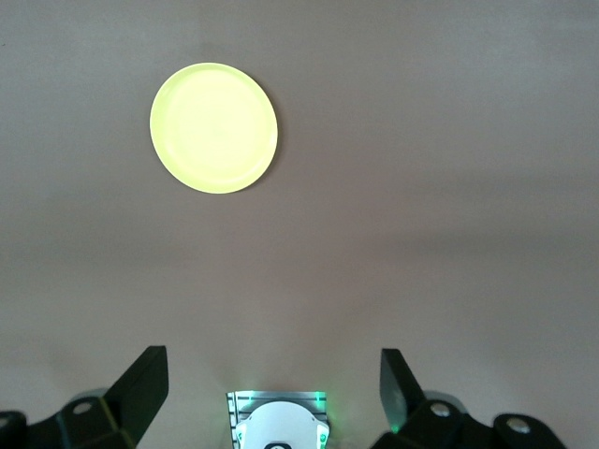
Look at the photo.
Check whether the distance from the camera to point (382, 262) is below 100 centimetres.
Yep.
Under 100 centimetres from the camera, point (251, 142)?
Yep.
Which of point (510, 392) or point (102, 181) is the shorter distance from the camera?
Point (102, 181).
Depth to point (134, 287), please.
Roughly 63.5 centimetres.
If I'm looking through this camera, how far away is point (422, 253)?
The depth is 59.9 centimetres.
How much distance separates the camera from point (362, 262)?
Approximately 60.8 centimetres.
